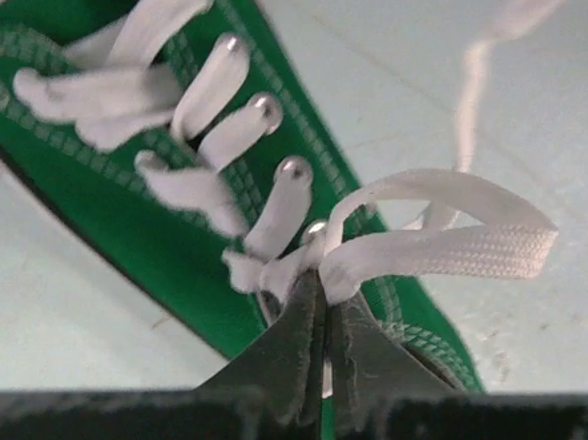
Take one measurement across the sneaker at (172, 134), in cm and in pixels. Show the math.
Actual size ≈ 8.2 cm
Edges: (78, 239), (270, 27)
Apparent size = √((270 − 78)² + (239 − 27)²) = 286 px
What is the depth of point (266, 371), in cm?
8.4
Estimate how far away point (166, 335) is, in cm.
20.7
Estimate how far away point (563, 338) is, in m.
0.265
